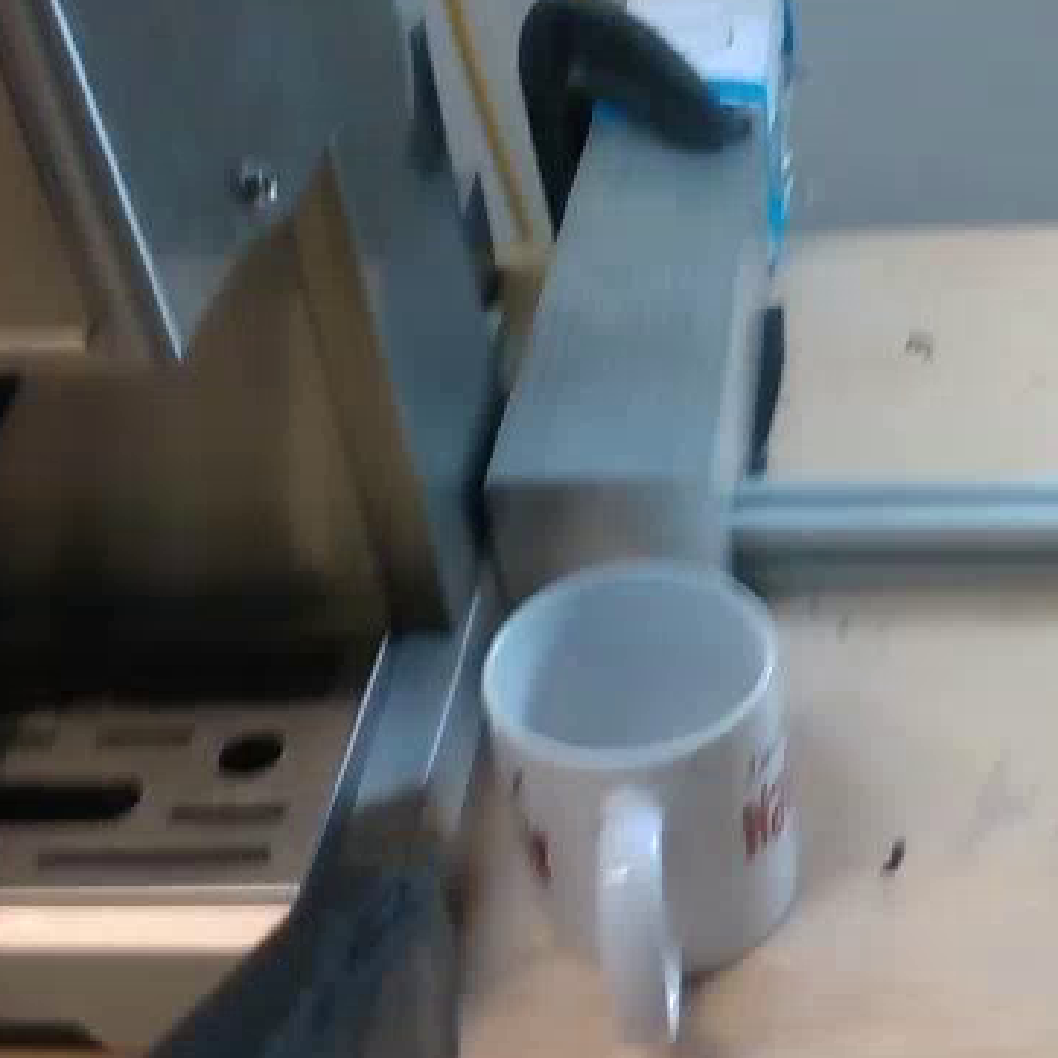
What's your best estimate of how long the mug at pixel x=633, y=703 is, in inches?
Roughly 5.3 in.
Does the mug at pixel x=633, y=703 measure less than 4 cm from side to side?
Nope
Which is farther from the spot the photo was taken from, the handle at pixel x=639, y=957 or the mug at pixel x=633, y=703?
The mug is deeper.
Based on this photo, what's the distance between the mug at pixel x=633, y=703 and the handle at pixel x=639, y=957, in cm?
That's roughly 10.9 cm.
